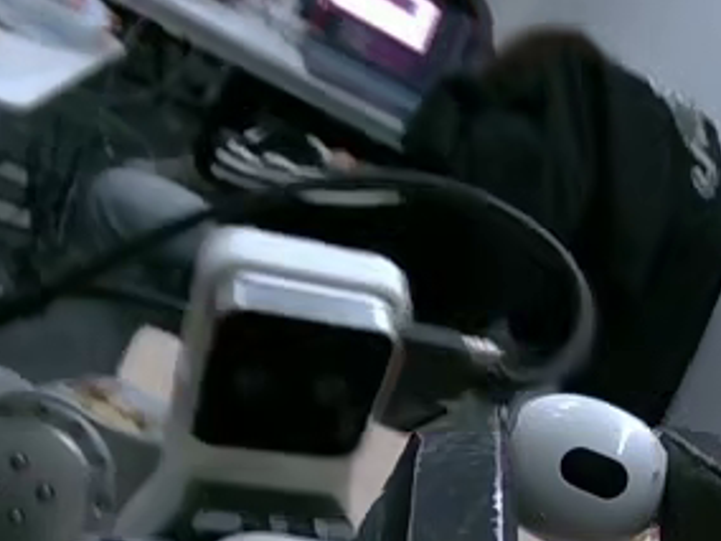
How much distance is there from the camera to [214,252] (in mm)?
227

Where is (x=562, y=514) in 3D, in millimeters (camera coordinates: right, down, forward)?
(19, 23, 93)

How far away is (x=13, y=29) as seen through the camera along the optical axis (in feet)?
5.523

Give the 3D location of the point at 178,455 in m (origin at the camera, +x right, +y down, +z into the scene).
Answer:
(-0.043, 0.045, 0.248)

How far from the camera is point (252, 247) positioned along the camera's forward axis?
22.5cm

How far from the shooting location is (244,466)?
0.801ft

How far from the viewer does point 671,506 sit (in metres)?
0.090

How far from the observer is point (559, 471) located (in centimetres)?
9.4

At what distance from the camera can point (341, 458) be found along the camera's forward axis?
0.811 ft

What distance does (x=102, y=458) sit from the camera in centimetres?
31.7

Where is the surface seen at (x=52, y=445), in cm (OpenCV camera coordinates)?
(-9.2, 5.4, 31.5)

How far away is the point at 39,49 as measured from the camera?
165.9 cm
